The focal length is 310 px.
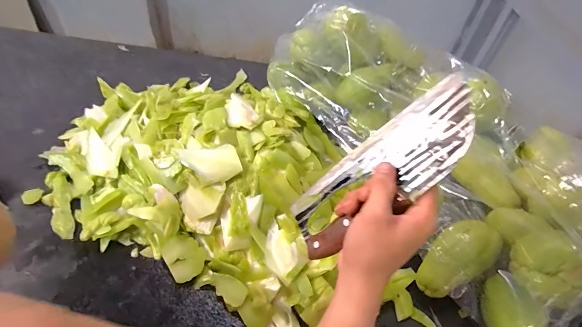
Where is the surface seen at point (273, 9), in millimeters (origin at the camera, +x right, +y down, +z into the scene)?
(-91, -803, 1631)

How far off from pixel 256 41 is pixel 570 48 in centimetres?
162.2

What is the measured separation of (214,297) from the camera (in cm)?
40.6

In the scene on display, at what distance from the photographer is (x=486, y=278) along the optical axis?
1.353ft

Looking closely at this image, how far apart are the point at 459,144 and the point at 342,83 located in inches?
13.68

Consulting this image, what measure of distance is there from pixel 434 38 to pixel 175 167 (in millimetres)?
1497

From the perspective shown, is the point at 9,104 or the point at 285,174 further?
the point at 9,104

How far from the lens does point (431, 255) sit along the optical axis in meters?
0.431

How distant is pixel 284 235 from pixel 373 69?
34.7 cm

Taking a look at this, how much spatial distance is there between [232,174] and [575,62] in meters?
2.010

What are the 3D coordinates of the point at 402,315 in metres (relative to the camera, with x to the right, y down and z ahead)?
(0.147, 0.200, 0.412)

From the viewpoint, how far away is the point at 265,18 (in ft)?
5.444

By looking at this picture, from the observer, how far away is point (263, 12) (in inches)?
64.51

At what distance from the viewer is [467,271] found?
1.368ft

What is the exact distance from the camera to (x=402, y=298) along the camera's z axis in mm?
425

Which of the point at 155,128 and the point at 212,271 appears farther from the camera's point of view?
the point at 155,128

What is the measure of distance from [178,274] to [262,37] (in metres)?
1.572

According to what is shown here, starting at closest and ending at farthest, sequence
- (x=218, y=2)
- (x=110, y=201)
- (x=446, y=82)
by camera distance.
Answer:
(x=446, y=82), (x=110, y=201), (x=218, y=2)

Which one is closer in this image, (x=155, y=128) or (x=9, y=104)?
(x=155, y=128)

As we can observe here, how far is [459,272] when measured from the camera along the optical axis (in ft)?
1.364

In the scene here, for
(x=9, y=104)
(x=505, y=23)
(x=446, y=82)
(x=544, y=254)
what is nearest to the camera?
(x=446, y=82)

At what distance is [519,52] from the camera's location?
1695 mm

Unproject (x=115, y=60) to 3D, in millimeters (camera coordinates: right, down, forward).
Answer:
(-415, -243, 737)
